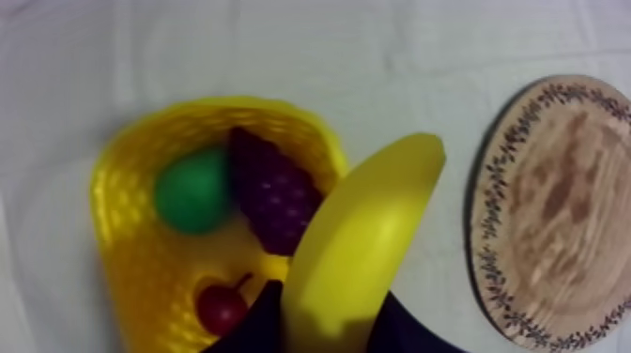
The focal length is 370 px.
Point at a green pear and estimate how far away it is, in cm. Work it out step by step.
Location: (192, 191)
Endpoints: (188, 156), (194, 233)
Apparent span = sqrt((194 - 188)^2 + (233 - 156)^2) = 77 px
Real span: about 6.5 cm
Distance from the camera = focal length * real span / apparent span = 370 * 6.5 / 77 = 31.2 cm
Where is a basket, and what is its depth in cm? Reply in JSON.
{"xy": [126, 245], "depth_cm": 25.4}
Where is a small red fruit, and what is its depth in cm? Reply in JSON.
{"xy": [221, 306], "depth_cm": 30.1}
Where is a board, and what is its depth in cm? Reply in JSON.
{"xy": [554, 210], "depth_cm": 32.8}
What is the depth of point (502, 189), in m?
0.33
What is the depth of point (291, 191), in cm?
28.9
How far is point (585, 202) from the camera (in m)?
0.33
